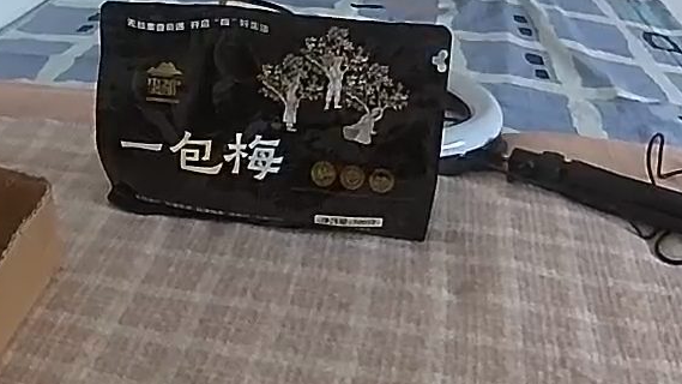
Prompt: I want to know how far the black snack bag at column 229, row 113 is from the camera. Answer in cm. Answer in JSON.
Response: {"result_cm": 49.5}

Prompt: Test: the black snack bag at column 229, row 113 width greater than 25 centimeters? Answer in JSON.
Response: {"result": false}

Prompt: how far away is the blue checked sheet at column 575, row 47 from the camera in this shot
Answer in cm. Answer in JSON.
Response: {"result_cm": 90.7}

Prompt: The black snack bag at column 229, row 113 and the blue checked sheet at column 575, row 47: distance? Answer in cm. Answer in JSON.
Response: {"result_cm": 63.6}

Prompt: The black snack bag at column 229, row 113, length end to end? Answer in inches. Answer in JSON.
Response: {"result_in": 9.2}

